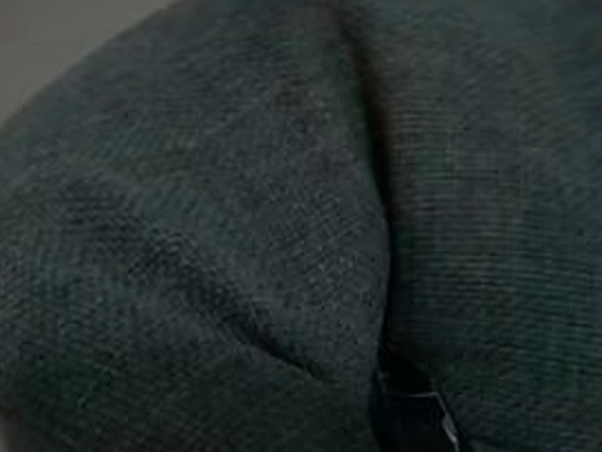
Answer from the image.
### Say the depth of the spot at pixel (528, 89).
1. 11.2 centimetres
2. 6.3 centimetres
1. 11.2 centimetres

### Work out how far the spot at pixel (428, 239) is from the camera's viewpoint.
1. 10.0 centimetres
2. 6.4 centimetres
1. 10.0 centimetres

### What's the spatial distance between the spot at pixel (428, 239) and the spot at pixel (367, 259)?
0.9 centimetres

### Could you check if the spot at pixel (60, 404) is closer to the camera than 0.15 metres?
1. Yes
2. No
1. Yes

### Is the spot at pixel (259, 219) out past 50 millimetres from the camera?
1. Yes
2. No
1. Yes

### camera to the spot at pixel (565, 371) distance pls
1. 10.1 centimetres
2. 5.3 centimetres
1. 10.1 centimetres

